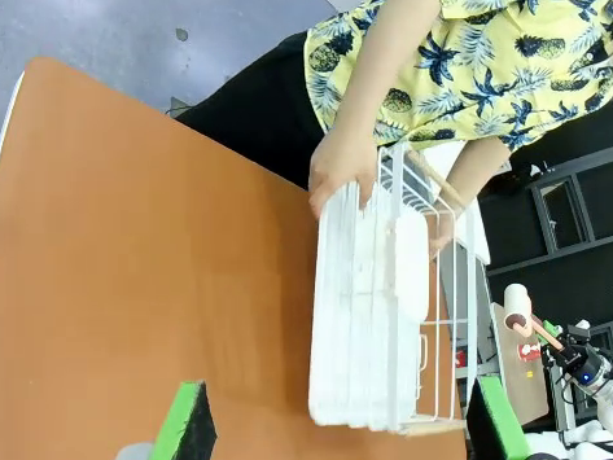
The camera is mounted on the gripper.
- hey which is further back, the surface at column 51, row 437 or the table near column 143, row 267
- the table near column 143, row 267
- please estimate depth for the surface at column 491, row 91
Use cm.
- 75.7 centimeters
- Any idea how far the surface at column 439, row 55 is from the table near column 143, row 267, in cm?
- 58.2 centimeters
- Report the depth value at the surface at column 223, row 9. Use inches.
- 91.9 inches
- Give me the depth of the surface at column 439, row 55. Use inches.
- 29.4 inches
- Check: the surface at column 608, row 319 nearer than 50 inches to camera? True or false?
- false
